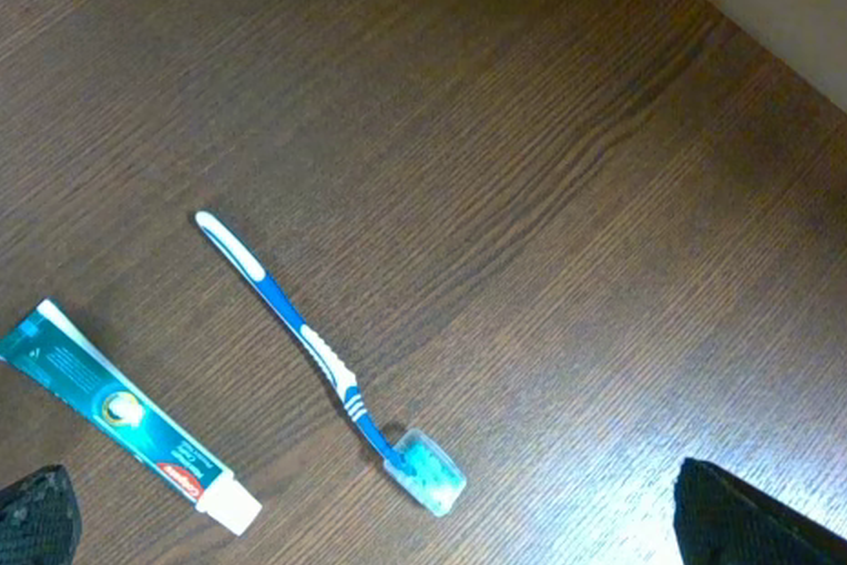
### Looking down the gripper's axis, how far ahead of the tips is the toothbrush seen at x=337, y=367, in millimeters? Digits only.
170

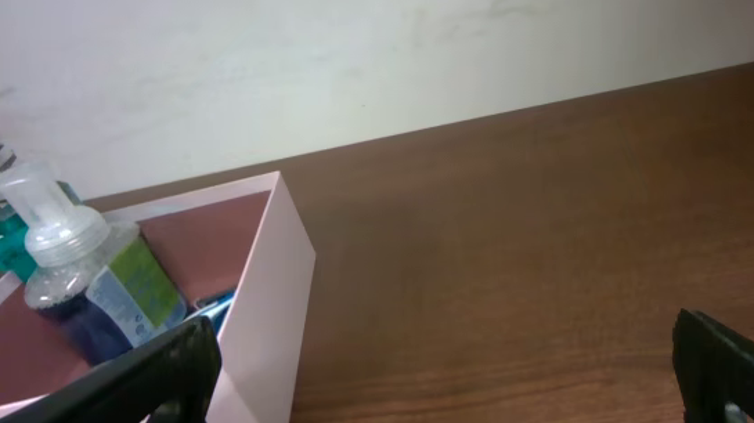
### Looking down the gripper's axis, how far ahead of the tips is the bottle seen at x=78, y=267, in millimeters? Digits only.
162

